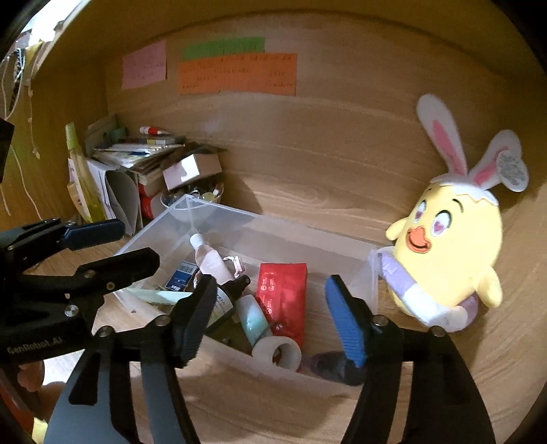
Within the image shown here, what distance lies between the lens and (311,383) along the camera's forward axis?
0.365 ft

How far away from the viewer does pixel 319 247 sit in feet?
0.813

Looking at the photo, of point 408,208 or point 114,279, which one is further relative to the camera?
point 408,208

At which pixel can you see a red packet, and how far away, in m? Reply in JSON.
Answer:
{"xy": [284, 293], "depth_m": 0.222}

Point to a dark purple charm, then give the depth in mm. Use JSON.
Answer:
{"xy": [324, 361], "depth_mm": 131}

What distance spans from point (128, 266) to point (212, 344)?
3.13 inches

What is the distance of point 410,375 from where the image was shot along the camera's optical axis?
155 mm

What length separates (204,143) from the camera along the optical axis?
13.39 inches

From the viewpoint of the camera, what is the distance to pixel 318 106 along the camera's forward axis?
249 millimetres

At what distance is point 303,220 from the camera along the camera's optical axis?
36.0 centimetres

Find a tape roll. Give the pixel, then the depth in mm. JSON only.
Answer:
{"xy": [277, 351], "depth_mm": 172}

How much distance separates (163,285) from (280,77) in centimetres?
32.4

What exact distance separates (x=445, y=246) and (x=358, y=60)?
0.799ft

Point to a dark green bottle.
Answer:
(222, 303)

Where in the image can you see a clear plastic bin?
[274, 225]

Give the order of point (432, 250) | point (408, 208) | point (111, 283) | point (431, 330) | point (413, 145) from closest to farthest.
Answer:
1. point (431, 330)
2. point (111, 283)
3. point (432, 250)
4. point (413, 145)
5. point (408, 208)

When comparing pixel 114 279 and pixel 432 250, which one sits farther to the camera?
pixel 432 250

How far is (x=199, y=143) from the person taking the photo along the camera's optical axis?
13.51 inches

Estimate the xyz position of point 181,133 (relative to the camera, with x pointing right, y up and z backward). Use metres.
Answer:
(-0.165, 0.174, -0.343)

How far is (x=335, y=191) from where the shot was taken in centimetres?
31.3

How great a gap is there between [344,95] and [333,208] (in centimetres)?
17.6

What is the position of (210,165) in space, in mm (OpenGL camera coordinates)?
(-96, 98, -323)
